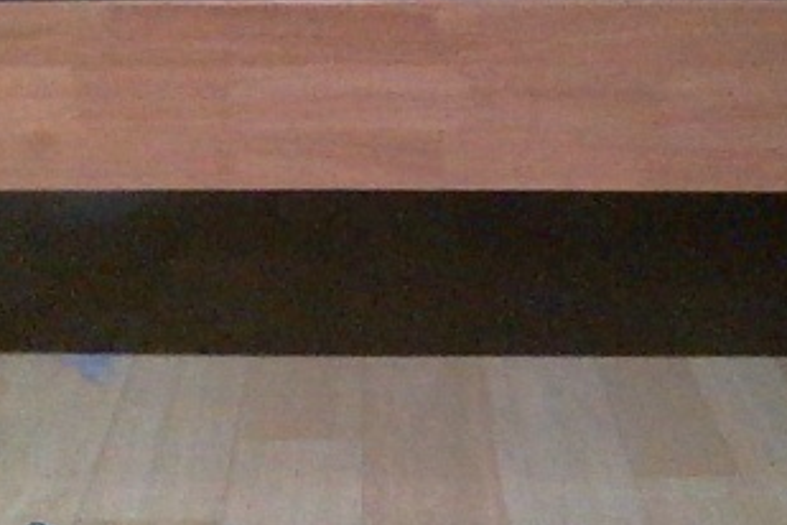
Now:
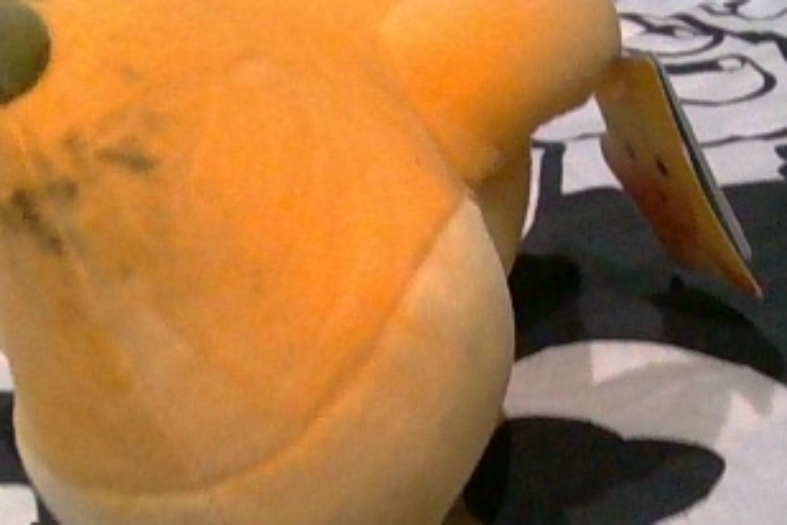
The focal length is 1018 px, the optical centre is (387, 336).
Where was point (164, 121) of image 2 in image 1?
out of view
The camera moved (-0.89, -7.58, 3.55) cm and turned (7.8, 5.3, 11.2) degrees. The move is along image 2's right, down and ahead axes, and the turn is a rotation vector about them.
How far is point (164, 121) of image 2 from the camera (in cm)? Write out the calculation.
In image 1: out of view, so can't triangulate
Depth: about 15.8 cm
